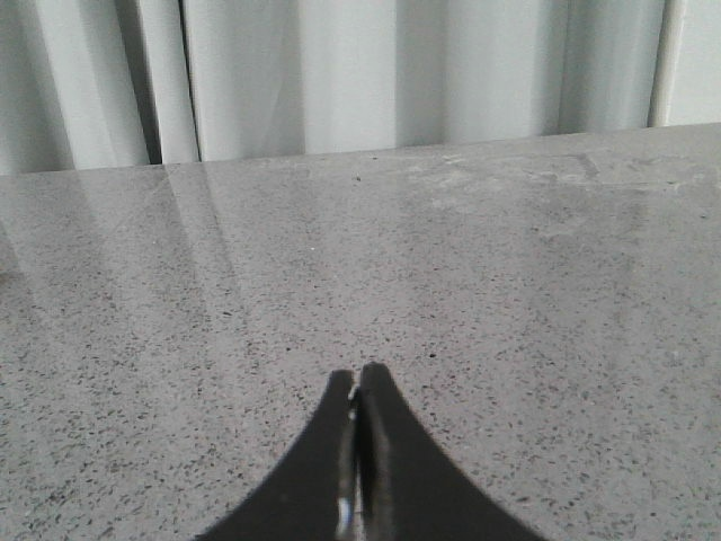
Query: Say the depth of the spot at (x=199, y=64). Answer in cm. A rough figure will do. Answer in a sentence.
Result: Along the camera's viewing axis, the spot at (x=199, y=64) is 60 centimeters out.
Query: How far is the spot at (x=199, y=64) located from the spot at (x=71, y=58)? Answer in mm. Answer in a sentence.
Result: The straight-line distance between the spot at (x=199, y=64) and the spot at (x=71, y=58) is 136 millimeters.
